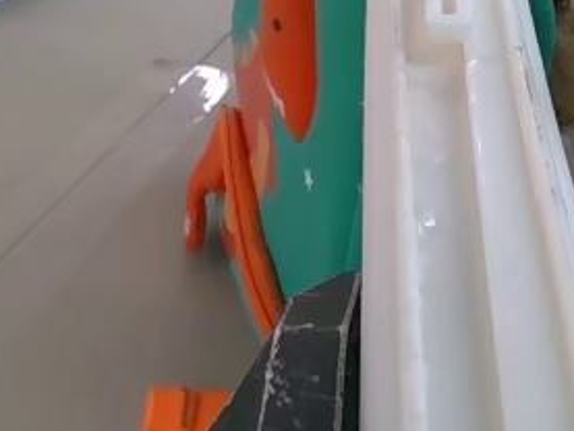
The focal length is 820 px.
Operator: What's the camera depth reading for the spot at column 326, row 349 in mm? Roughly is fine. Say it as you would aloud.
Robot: seventy-six millimetres
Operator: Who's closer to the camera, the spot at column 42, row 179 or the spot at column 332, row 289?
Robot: the spot at column 332, row 289
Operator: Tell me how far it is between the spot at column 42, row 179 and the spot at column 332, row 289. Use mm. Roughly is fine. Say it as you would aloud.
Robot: three hundred ninety-five millimetres
